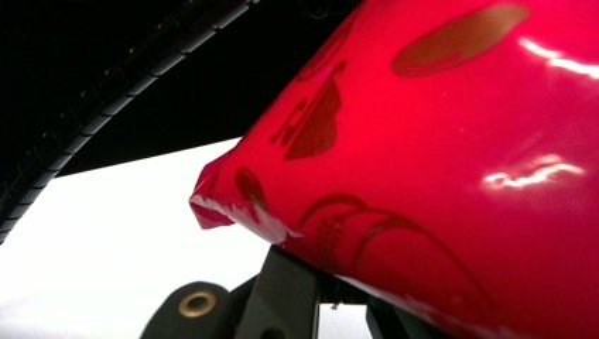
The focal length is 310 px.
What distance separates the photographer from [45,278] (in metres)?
0.229

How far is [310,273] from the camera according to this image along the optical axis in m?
0.072

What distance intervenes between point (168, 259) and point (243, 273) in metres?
0.065

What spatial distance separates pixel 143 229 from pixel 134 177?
0.380 feet

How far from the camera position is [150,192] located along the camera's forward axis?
34.2cm

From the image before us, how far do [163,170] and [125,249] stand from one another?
0.153 m

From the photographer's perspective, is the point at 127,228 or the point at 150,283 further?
the point at 127,228

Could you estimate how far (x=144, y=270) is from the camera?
0.781ft

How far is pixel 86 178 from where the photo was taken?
1.219ft

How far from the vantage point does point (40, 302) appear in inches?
8.26

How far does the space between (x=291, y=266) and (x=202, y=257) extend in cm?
19.9

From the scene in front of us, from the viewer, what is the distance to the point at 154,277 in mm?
231

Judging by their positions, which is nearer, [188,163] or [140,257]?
[140,257]

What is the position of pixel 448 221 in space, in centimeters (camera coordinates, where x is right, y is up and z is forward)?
(2.4, -0.8, 4.9)

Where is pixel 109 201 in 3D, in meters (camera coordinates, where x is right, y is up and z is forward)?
(-0.202, -0.034, 0.326)

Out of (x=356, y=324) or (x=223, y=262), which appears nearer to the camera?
(x=356, y=324)

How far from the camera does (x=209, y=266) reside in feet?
0.793
